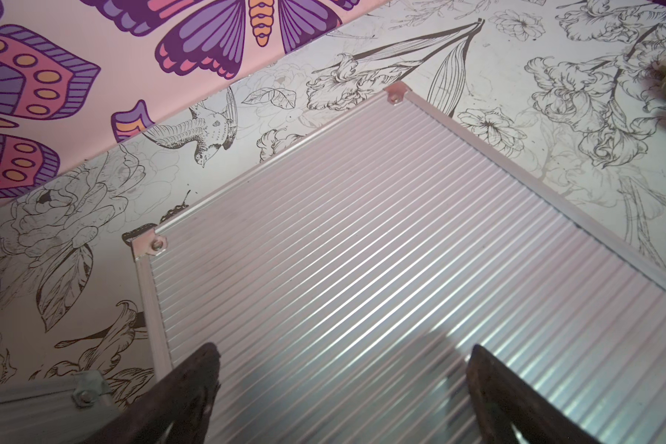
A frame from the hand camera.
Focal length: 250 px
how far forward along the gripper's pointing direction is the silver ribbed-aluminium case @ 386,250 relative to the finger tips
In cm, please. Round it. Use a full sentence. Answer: The forward offset of the silver ribbed-aluminium case @ 386,250 from the gripper's fingertips along the tool axis is 4 cm.
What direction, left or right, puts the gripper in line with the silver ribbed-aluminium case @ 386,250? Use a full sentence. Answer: In this image, the silver ribbed-aluminium case @ 386,250 sits on the gripper's right.
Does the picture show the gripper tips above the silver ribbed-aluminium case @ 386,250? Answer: No.
